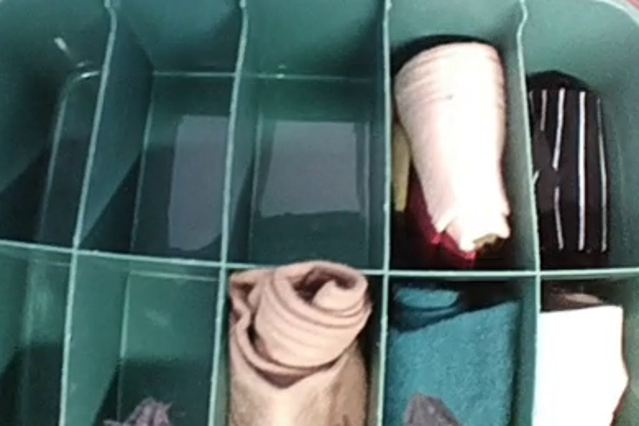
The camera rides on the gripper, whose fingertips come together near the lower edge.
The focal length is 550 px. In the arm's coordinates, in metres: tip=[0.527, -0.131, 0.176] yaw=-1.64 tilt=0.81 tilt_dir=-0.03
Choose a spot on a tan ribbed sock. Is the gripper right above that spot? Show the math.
Tan ribbed sock: at (298, 314)
Spot straight below the gripper: (303, 388)
Error right in the image ≈ -0.001 m
Error up in the image ≈ 0.026 m
Image right, in the arm's axes = (cos(yaw), sin(yaw)) = (cos(-1.64), sin(-1.64)) = (-0.069, -0.998)
Image up, in the arm's axes = (-sin(yaw), cos(yaw)) = (0.998, -0.069)
Move = error right · image right + error up · image up = -0.001 · (-0.069, -0.998) + 0.026 · (0.998, -0.069) = (0.026, -0.001) m
Target = tip + move = (0.527, -0.131) + (0.026, -0.001) = (0.553, -0.132) m
Distance to move = √(0.026² + (-0.001)²) = 0.026 m
Lined up (within 0.02 m)? 0.026 ≥ 0.02, so no
